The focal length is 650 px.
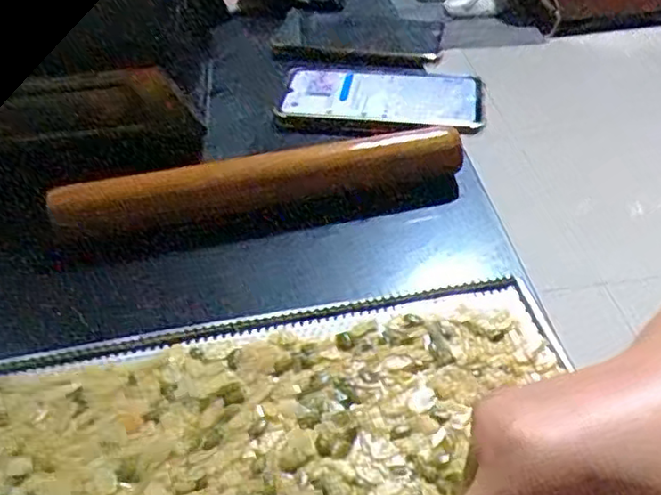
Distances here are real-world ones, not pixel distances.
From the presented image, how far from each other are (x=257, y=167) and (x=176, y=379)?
0.506ft

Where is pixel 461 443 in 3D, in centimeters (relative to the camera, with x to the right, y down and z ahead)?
(6.2, 9.3, 30.6)

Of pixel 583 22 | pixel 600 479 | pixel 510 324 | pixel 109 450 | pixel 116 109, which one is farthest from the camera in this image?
pixel 583 22

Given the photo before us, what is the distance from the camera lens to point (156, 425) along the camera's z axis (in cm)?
32.3

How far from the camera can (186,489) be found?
0.30m

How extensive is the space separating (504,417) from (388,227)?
0.840ft

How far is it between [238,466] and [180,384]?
0.06 meters

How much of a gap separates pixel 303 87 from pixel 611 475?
42.2 cm

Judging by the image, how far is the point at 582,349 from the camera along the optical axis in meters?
2.37

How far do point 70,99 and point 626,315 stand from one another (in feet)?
7.49

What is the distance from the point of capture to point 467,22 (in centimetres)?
244.1

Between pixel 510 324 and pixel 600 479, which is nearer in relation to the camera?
pixel 600 479

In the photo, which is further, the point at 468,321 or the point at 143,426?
the point at 468,321

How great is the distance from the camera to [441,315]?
1.210 ft

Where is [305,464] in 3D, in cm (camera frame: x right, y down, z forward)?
(-1.2, 10.2, 30.3)

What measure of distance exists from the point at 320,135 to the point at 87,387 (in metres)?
0.28

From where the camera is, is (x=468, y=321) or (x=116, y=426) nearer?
(x=116, y=426)

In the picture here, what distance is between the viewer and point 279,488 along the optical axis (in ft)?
0.97

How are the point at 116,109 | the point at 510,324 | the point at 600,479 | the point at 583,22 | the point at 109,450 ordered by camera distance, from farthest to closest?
the point at 583,22, the point at 116,109, the point at 510,324, the point at 109,450, the point at 600,479

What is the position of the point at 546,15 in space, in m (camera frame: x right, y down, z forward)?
(0.824, -0.885, 2.465)

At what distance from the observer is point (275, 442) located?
311mm

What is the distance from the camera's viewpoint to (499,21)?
2.48 metres

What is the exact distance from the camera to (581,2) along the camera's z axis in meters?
2.31
